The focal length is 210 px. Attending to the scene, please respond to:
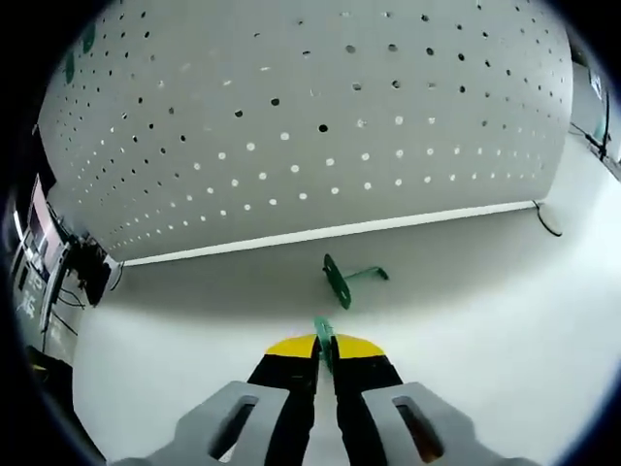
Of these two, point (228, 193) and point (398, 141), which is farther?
point (228, 193)

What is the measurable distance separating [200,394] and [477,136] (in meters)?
0.304

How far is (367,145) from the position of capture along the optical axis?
0.423 ft

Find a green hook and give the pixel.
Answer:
[322, 332]

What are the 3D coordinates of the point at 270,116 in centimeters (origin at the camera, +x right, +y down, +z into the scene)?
(-3.4, -7.8, 11.2)

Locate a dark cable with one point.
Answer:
(544, 223)

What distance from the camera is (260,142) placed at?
12.5 centimetres

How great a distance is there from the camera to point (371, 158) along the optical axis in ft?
0.449

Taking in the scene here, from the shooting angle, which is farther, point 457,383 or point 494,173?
point 494,173

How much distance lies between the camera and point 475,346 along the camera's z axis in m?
0.099

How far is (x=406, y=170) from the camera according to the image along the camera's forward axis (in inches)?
5.64

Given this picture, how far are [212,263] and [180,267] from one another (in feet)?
0.179

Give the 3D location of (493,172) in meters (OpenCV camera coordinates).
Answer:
(0.161, -0.063, 0.136)

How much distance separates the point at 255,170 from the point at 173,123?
78 mm

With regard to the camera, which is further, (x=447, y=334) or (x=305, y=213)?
(x=305, y=213)

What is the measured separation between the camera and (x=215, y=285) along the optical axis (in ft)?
0.588

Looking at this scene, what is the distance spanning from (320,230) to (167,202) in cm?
15.6

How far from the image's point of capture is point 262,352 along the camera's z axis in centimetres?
13.0

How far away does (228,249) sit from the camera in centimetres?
20.9
